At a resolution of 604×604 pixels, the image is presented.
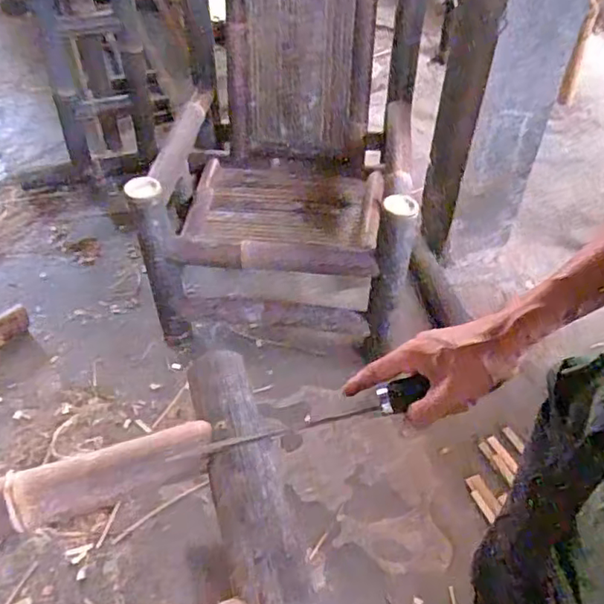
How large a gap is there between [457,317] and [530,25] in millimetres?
849

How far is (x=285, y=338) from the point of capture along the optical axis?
4.956 feet

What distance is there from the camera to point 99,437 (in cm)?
139.0

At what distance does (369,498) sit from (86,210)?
1.283 meters

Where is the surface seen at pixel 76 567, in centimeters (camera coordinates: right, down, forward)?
(-44.1, 51.8, 119.1)

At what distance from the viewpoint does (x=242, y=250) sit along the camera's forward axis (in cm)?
132.4

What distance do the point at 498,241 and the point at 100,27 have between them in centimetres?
162.8

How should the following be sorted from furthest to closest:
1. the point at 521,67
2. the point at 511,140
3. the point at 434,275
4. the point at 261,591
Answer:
1. the point at 434,275
2. the point at 511,140
3. the point at 521,67
4. the point at 261,591

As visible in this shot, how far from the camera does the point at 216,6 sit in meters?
1.761

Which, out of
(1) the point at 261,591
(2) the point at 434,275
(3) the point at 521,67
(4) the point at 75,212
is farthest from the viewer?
(4) the point at 75,212

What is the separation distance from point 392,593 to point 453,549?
157 millimetres

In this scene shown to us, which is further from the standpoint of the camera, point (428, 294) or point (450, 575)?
point (428, 294)

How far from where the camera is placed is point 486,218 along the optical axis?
5.319ft

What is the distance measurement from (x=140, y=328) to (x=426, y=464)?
820 millimetres

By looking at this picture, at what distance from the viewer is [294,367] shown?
1.515 metres

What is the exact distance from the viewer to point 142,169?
84.36 inches

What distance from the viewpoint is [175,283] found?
1.432m

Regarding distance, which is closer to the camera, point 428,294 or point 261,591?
point 261,591

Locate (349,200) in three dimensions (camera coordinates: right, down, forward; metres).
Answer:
(0.124, -0.265, 1.502)

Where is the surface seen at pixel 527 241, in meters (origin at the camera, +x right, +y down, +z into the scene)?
(0.670, -0.181, 1.713)

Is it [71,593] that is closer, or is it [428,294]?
[71,593]

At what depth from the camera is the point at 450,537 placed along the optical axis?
4.097 ft

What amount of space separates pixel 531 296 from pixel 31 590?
44.53 inches
